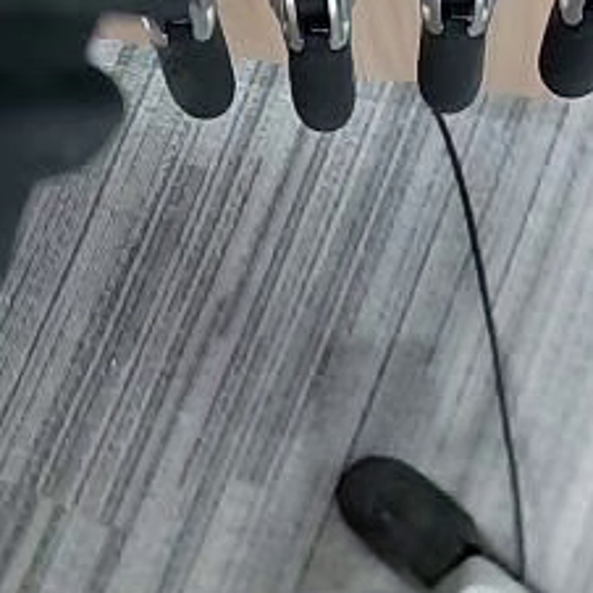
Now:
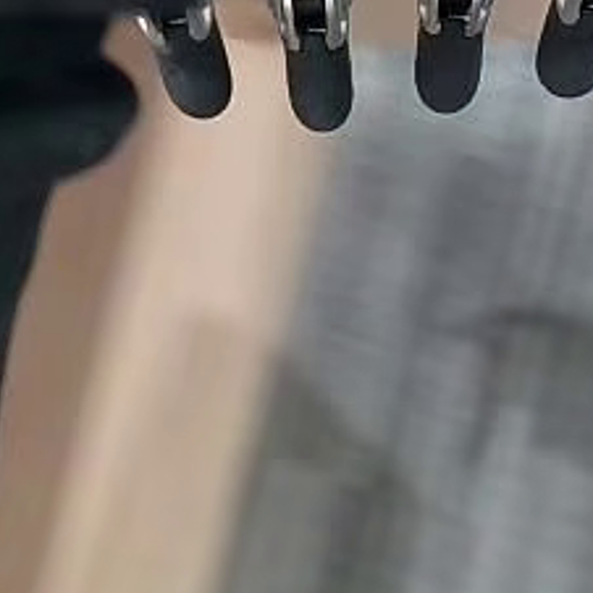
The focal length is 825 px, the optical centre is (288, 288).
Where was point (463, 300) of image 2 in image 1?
[172, 306]
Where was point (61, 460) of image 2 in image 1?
out of view
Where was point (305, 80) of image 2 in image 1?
on the gripper
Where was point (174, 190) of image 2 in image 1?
out of view
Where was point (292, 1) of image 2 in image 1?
on the gripper
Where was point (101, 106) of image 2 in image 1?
on the gripper
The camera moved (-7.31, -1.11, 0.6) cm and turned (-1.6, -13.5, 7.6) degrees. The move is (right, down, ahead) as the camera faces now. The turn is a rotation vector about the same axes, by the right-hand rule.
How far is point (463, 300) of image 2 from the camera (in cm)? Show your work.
In image 1: (172, 306)
Lens distortion: small
With the camera's turn undone = (172, 306) rotated by (1.6, 13.5, -7.6) degrees = (369, 285)
Shift in x = 369 - 463 = -94 px
Pixels from centre = 369 - 288 = 81 px
Depth = (focal length * move right - pixels from centre * move ahead) / shift = (825 * (-7.31) - 81 * 0.6) / (-94) = (-6030.75 - 48.6) / (-94) = -6079.35 / (-94) = 64.7 cm
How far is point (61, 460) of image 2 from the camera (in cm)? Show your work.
In image 1: out of view, so can't triangulate
Depth: about 72.6 cm
